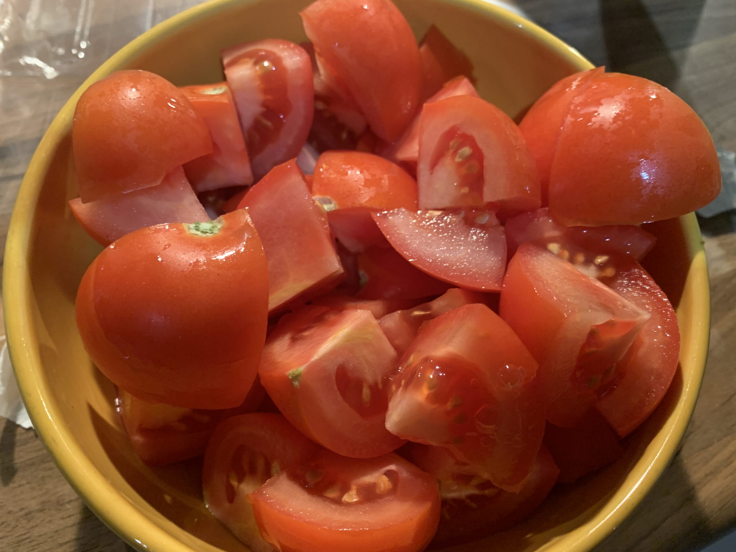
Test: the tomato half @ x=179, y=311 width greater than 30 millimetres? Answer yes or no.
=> yes
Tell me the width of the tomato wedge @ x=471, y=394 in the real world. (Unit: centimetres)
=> 3.9 centimetres
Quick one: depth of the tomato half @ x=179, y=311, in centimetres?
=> 17.4 centimetres
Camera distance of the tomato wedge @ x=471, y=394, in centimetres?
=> 18.4 centimetres
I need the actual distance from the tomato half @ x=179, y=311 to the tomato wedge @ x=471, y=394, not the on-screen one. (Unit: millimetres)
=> 75 millimetres
